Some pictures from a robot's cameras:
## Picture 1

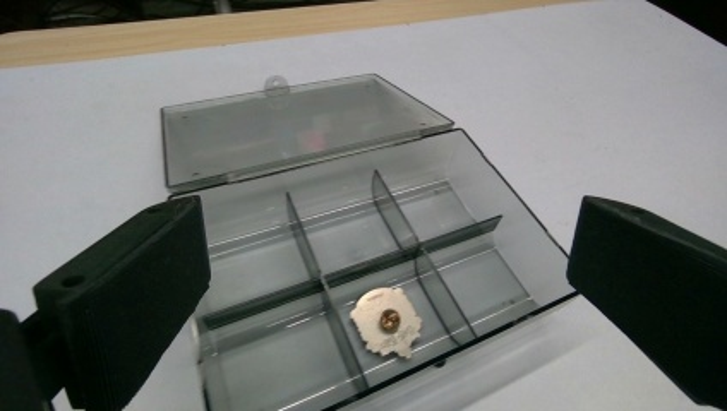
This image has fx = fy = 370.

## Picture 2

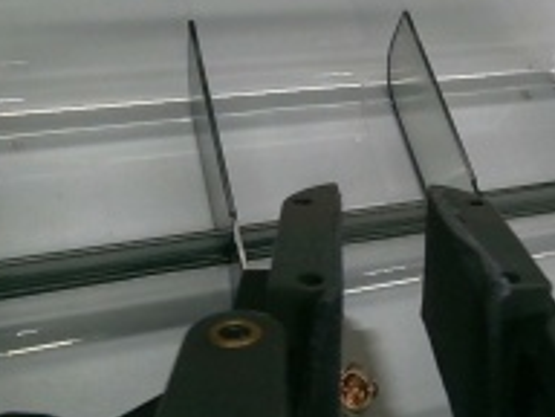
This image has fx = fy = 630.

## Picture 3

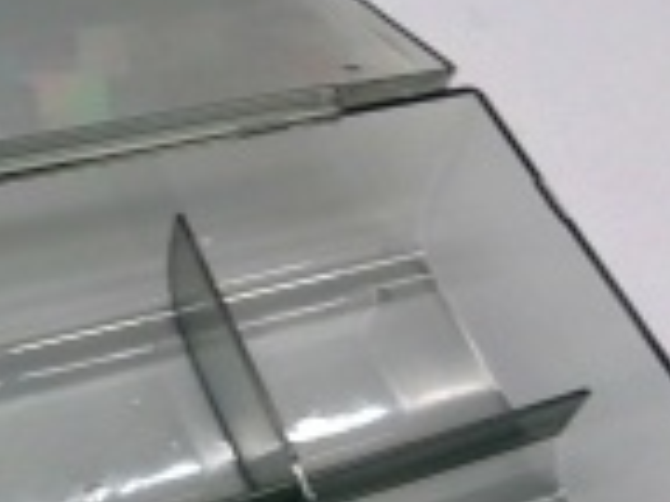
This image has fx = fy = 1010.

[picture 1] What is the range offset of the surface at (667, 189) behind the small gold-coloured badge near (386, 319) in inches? 3.9
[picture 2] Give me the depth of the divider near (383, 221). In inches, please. 6.0
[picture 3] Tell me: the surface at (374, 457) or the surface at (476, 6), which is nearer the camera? surface at (374, 457)
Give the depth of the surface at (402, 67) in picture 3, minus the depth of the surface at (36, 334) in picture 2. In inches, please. 2.9
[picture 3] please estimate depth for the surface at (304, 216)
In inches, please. 8.5
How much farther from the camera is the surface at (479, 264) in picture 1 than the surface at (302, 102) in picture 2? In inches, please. 2.0
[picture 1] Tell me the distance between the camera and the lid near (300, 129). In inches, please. 11.2
